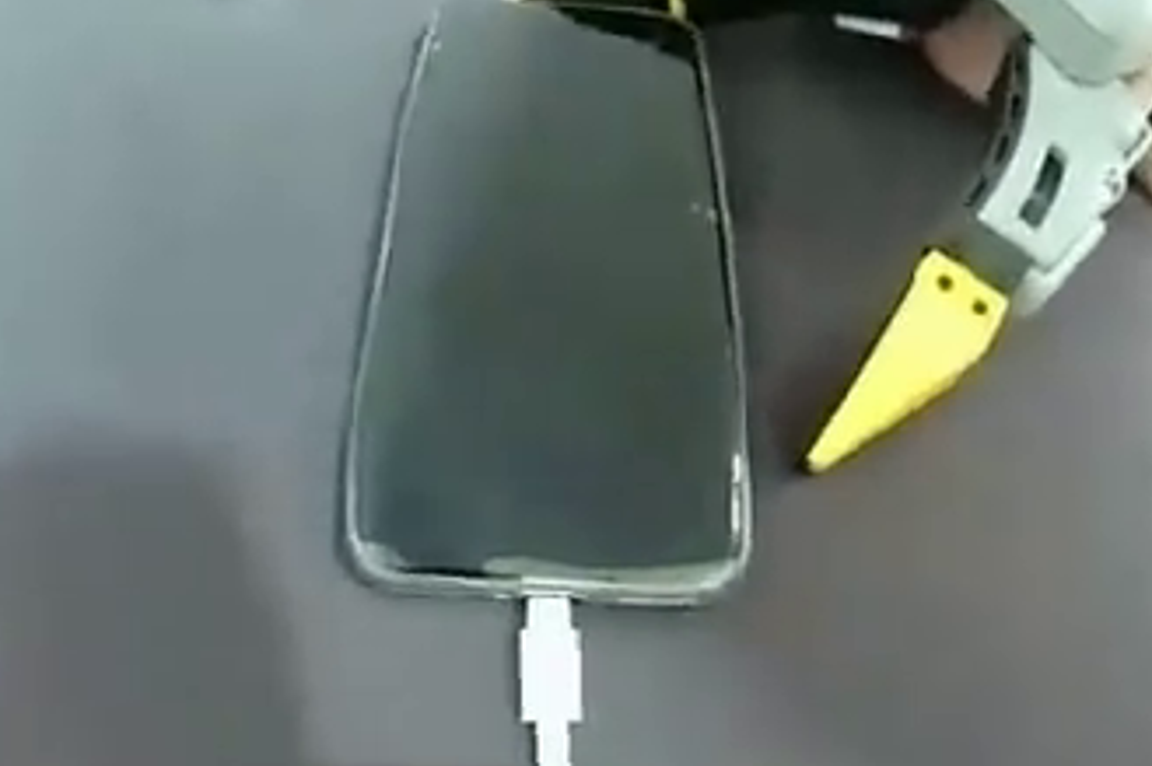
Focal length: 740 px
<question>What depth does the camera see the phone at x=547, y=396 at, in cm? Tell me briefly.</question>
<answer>From the lens, the phone at x=547, y=396 is about 15.0 cm away.</answer>
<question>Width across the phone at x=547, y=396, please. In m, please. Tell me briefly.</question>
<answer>The phone at x=547, y=396 is roughly 0.079 m across.</answer>
